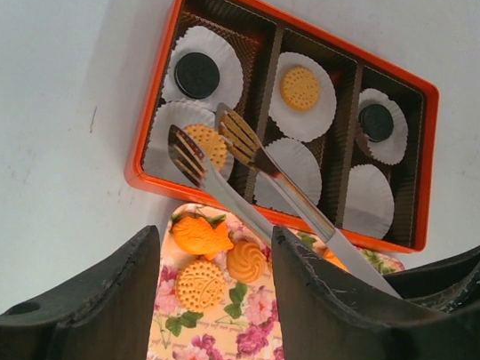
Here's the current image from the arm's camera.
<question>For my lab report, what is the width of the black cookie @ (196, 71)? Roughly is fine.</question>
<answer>Around 45 millimetres, I'd say.</answer>
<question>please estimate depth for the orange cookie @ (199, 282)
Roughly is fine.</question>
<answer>355 millimetres or so.</answer>
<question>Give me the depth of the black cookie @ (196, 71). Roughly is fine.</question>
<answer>377 millimetres or so.</answer>
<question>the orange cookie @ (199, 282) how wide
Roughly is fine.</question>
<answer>Close to 48 millimetres.</answer>
